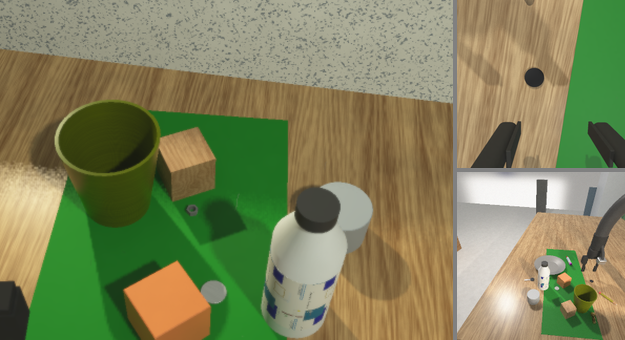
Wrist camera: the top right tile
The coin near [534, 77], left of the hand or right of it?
I'm going with left.
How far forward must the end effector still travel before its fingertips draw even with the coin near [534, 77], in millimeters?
It's 40 mm.
